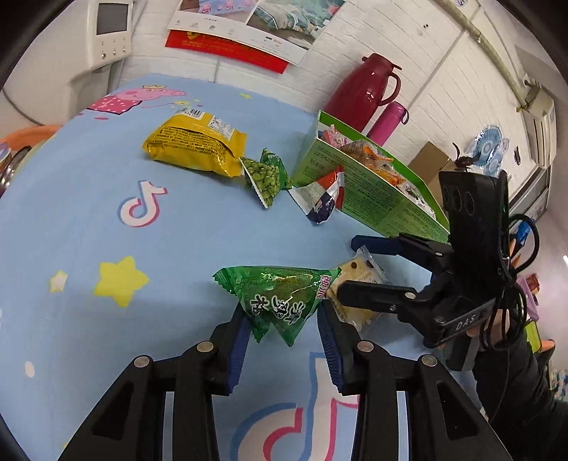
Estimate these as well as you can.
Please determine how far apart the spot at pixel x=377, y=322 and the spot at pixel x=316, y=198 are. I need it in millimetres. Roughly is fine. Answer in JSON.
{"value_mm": 142}
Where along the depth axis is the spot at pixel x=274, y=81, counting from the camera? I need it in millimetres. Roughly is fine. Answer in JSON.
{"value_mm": 504}
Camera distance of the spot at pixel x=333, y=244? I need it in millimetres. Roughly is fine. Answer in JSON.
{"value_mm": 227}
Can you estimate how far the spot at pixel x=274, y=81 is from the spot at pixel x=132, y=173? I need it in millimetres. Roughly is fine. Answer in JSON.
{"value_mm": 553}
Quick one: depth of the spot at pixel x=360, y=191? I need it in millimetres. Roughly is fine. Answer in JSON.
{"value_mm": 248}
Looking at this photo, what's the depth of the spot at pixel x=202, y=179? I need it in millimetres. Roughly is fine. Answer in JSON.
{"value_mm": 201}
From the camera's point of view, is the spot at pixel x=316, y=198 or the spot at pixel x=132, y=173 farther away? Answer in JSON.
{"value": "spot at pixel x=316, y=198"}
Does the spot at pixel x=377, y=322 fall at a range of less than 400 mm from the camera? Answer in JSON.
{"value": true}
